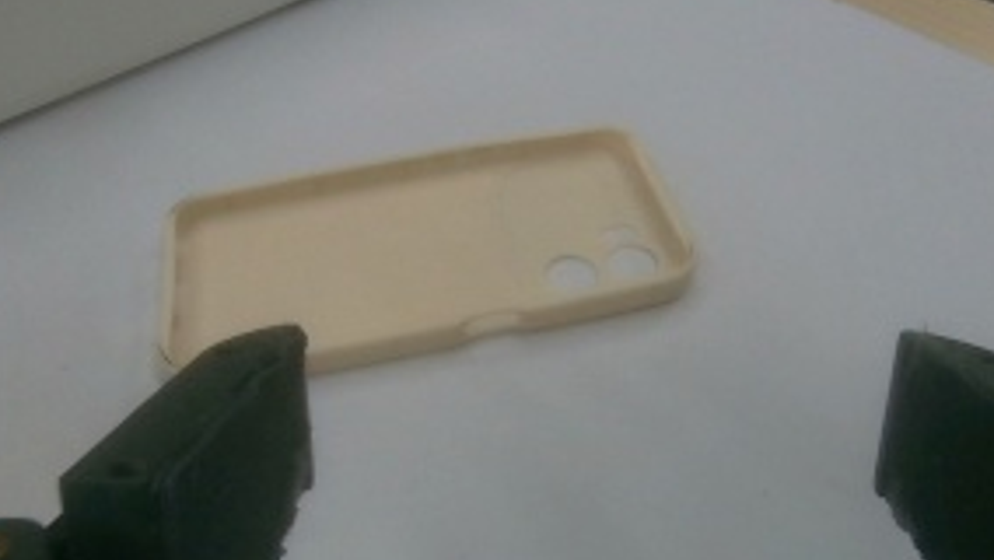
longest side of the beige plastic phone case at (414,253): 17.0 cm
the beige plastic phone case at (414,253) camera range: 25.7 cm
